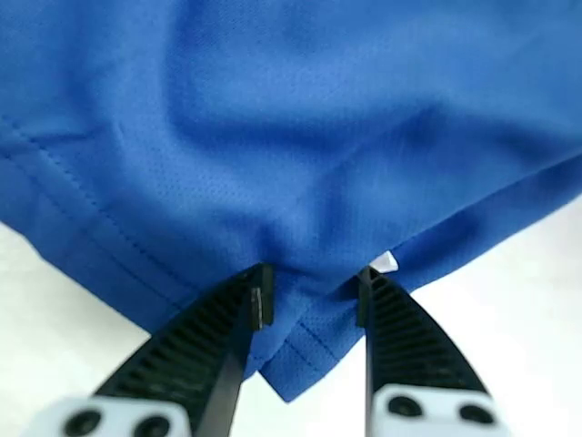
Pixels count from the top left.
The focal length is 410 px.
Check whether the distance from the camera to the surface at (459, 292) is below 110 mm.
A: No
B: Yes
A: No

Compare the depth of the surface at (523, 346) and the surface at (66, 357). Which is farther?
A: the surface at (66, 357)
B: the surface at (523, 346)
B: the surface at (523, 346)

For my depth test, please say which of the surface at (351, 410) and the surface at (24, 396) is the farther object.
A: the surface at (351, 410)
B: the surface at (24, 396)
A: the surface at (351, 410)

